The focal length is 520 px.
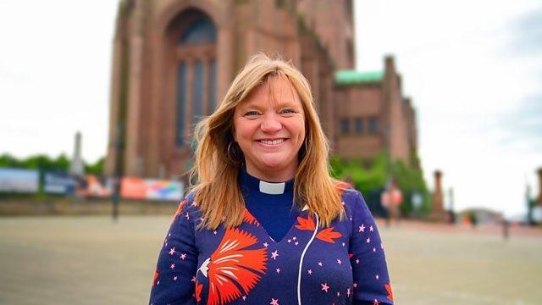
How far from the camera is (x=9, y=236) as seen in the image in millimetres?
13805

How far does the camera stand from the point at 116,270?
8.02 metres

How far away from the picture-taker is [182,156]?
4912 centimetres

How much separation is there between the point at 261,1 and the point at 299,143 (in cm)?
4562

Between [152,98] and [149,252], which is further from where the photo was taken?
[152,98]

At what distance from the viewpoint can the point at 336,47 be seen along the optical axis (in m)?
70.6

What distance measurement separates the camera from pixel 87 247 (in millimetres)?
11523

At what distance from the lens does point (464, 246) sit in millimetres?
17391

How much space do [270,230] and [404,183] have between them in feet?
182

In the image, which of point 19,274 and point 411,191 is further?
point 411,191

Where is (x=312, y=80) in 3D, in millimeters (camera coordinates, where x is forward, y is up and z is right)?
(52656, 7248, 4160)

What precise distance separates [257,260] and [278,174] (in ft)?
1.21

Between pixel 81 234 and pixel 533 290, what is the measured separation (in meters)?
12.6

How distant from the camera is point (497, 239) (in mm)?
23875

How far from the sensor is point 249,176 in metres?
2.02

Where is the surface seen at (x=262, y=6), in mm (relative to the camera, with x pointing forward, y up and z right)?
(45938, 12908, -786)

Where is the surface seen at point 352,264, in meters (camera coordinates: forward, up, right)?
(1.89, -0.41, 0.30)

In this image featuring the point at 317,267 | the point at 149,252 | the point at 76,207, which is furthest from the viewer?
the point at 76,207

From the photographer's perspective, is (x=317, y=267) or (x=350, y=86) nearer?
(x=317, y=267)

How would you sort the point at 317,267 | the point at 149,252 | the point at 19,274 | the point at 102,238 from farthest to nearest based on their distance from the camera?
the point at 102,238
the point at 149,252
the point at 19,274
the point at 317,267

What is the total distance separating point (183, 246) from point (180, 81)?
50010mm

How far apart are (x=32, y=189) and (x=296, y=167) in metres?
31.3

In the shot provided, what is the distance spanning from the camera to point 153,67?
48.7 meters
